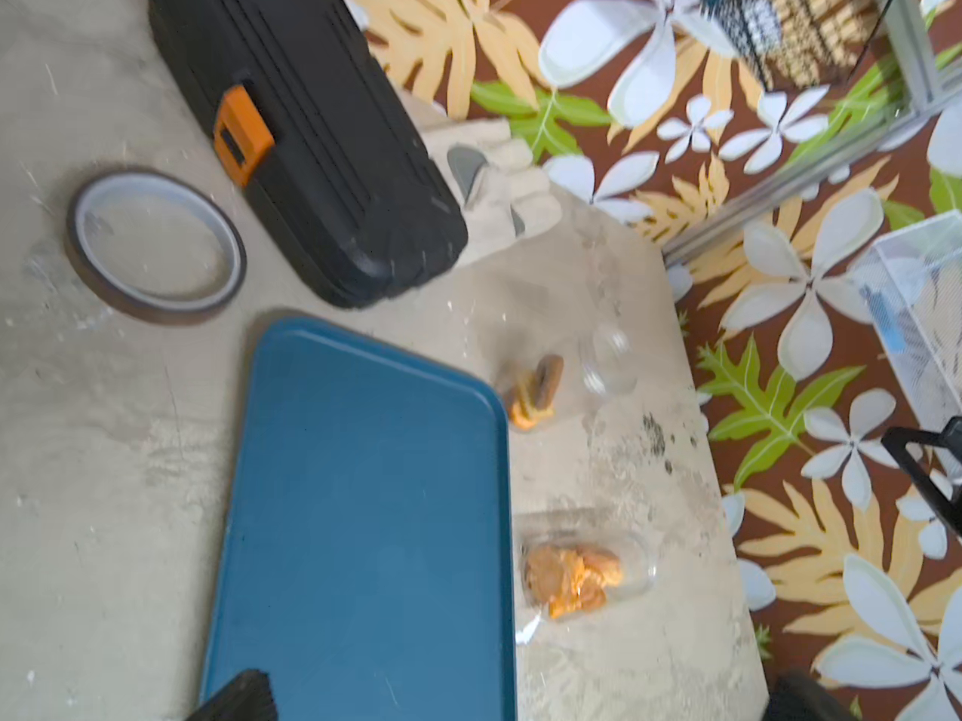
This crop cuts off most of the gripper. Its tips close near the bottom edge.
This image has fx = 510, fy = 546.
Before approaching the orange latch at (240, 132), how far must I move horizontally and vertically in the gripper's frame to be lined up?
left by 184 mm, then up by 93 mm
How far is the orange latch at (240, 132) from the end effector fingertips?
374 mm
